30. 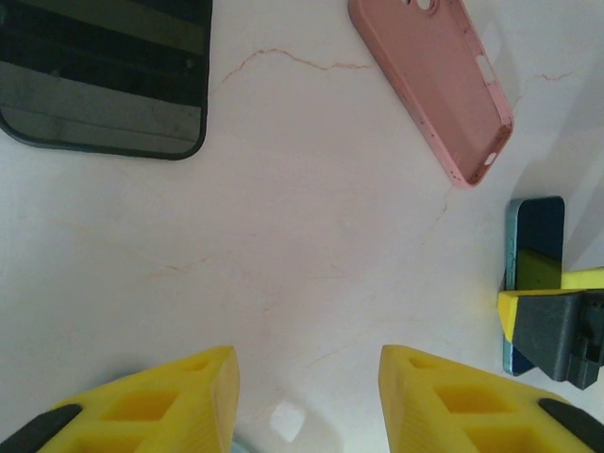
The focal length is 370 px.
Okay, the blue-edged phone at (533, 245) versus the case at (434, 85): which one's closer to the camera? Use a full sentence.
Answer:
Of the blue-edged phone at (533, 245) and the case at (434, 85), the camera is closer to the case.
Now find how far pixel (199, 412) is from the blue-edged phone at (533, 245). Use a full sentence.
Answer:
The estimated distance from pixel (199, 412) to the blue-edged phone at (533, 245) is 312 mm.
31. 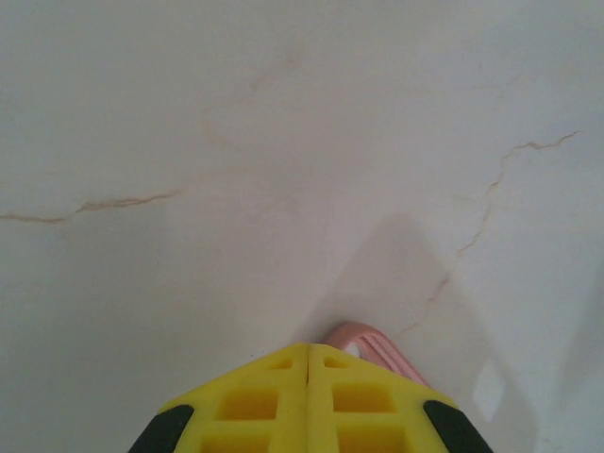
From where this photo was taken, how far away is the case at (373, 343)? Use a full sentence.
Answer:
The camera depth at the case at (373, 343) is 141 mm.
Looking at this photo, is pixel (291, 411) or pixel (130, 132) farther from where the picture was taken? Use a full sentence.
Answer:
Comparing how far pixel (291, 411) and pixel (130, 132) are from the camera, the farther is pixel (130, 132).
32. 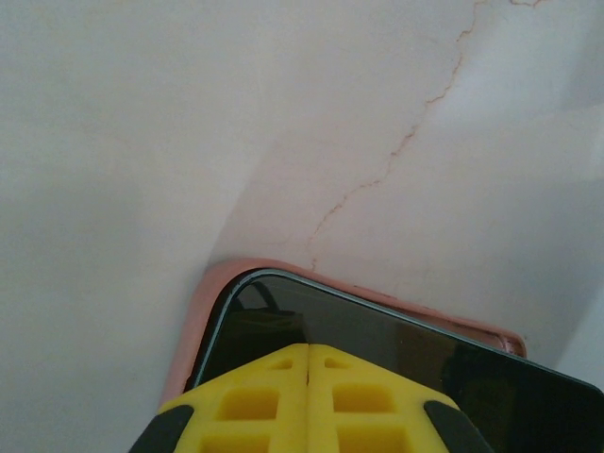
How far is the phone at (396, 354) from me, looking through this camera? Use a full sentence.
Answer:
Measured from the camera, the phone at (396, 354) is 112 mm away.
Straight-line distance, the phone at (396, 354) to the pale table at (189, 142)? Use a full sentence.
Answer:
The Euclidean distance from the phone at (396, 354) to the pale table at (189, 142) measures 85 mm.
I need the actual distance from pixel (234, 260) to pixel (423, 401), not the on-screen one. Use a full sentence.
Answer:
The Euclidean distance from pixel (234, 260) to pixel (423, 401) measures 59 mm.
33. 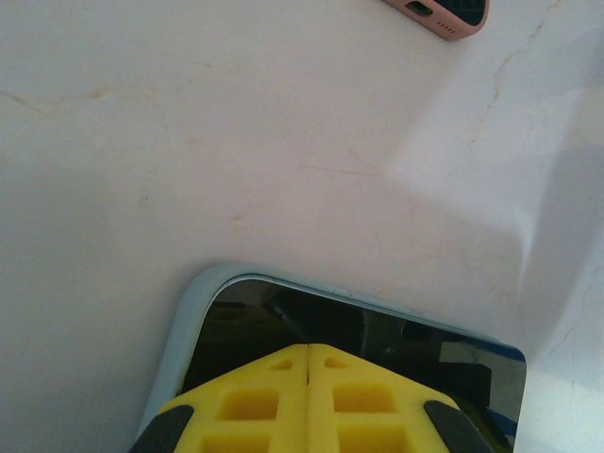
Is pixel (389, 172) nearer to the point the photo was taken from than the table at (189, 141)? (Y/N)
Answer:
N
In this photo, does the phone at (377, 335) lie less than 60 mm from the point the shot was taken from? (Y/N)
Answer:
N
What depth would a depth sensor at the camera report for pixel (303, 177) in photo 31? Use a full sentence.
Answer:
The distance between the camera and pixel (303, 177) in photo 31 comes out to 138 mm.
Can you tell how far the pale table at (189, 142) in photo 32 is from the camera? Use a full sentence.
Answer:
Relative to the camera, the pale table at (189, 142) in photo 32 sits at a depth of 96 mm.
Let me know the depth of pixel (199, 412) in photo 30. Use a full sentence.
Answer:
Along the camera's viewing axis, pixel (199, 412) in photo 30 is 64 mm out.
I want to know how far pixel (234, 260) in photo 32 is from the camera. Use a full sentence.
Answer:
The depth of pixel (234, 260) in photo 32 is 102 mm.
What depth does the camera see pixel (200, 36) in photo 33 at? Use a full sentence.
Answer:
Seen from the camera, pixel (200, 36) in photo 33 lies at a depth of 91 mm.
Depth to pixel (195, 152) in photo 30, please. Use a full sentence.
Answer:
The range from the camera to pixel (195, 152) in photo 30 is 165 mm.
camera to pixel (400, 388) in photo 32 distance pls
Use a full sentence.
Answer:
From where the picture was taken, pixel (400, 388) in photo 32 is about 68 mm away.
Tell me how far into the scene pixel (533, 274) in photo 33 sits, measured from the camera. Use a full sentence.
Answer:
The depth of pixel (533, 274) in photo 33 is 198 mm.
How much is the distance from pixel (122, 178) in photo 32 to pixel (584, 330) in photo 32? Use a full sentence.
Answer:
Between pixel (122, 178) in photo 32 and pixel (584, 330) in photo 32, the distance is 249 mm.
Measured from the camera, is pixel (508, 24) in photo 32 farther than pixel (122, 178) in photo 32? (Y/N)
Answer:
Y
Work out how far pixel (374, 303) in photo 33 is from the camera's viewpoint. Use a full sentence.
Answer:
The z-distance from the camera to pixel (374, 303) in photo 33 is 126 mm.
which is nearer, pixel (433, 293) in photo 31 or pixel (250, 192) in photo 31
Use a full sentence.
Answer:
Looking at pixel (433, 293) in photo 31 and pixel (250, 192) in photo 31, the camera sits closer to pixel (250, 192) in photo 31.
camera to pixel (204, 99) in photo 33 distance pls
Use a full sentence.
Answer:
Seen from the camera, pixel (204, 99) in photo 33 lies at a depth of 92 mm.
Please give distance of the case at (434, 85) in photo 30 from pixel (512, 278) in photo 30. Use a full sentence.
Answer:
The vector from the case at (434, 85) in photo 30 to pixel (512, 278) in photo 30 has a length of 166 mm.
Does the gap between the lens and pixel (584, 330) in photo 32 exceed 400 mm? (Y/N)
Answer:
N
